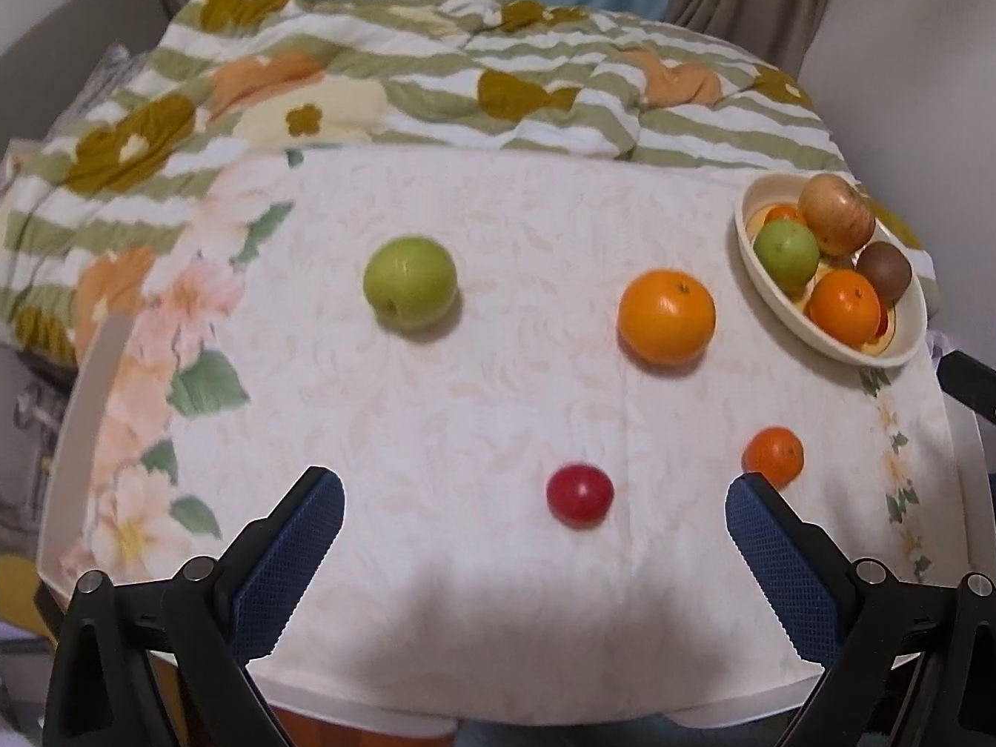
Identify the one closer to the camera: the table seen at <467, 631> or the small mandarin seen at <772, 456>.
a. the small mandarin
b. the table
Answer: b.
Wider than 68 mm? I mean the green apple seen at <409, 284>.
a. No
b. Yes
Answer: a.
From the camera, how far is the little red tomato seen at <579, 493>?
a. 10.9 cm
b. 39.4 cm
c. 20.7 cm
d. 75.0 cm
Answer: c.
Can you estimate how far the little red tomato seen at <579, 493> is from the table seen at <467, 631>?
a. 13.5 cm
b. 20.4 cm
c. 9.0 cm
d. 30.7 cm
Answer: c.
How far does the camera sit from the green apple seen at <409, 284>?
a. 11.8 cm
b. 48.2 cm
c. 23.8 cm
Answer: c.
